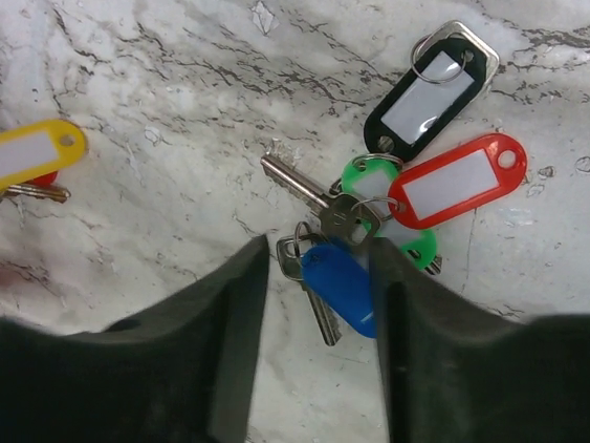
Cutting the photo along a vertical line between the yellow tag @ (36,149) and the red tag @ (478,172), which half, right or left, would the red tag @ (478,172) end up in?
Right.

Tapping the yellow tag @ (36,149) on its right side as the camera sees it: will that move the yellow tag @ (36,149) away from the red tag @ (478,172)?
Yes.

